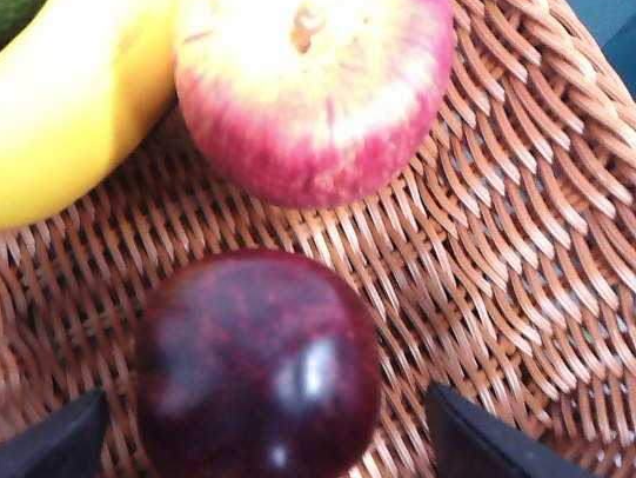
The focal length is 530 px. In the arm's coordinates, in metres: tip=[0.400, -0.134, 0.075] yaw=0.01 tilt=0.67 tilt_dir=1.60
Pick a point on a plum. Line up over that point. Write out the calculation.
Plum: at (256, 377)
Where the gripper would land: (273, 400)
Error right in the picture ≈ -0.003 m
Error up in the picture ≈ 0.002 m
Picture right, in the arm's axes = (cos(yaw), sin(yaw)) = (cos(0.01), sin(0.01)) = (1.000, 0.010)
Picture up, in the arm's axes = (-sin(yaw), cos(yaw)) = (-0.010, 1.000)
Move = error right × picture right + error up × picture up = -0.003 × (1.000, 0.010) + 0.002 × (-0.010, 1.000) = (-0.003, 0.002) m
New position = tip + move = (0.400, -0.134) + (-0.003, 0.002) = (0.397, -0.132) m
Distance to move = √((-0.003)² + 0.002²) = 0.004 m
Lined up before moving (within 0.02 m)? 0.004 < 0.02, so yes
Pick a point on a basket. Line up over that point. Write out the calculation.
Basket: at (494, 272)
Where the gripper would land: (273, 400)
Error right in the picture ≈ 0.066 m
Error up in the picture ≈ 0.038 m
Picture right, in the arm's axes = (cos(yaw), sin(yaw)) = (cos(0.01), sin(0.01)) = (1.000, 0.010)
Picture up, in the arm's axes = (-sin(yaw), cos(yaw)) = (-0.010, 1.000)
Move = error right × picture right + error up × picture up = 0.066 × (1.000, 0.010) + 0.038 × (-0.010, 1.000) = (0.066, 0.039) m
New position = tip + move = (0.400, -0.134) + (0.066, 0.039) = (0.466, -0.095) m
Distance to move = √(0.066² + 0.039²) = 0.077 m
Lined up before moving (within 0.02 m)? 0.077 ≥ 0.02, so no
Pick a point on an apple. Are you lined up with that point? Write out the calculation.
Apple: at (312, 90)
Where the gripper would land: (273, 400)
Error right in the picture ≈ 0.009 m
Error up in the picture ≈ 0.062 m
Picture right, in the arm's axes = (cos(yaw), sin(yaw)) = (cos(0.01), sin(0.01)) = (1.000, 0.010)
Picture up, in the arm's axes = (-sin(yaw), cos(yaw)) = (-0.010, 1.000)
Move = error right × picture right + error up × picture up = 0.009 × (1.000, 0.010) + 0.062 × (-0.010, 1.000) = (0.008, 0.062) m
New position = tip + move = (0.400, -0.134) + (0.008, 0.062) = (0.408, -0.072) m
Distance to move = √(0.008² + 0.062²) = 0.063 m
Lined up (within 0.02 m)? 0.063 ≥ 0.02, so no
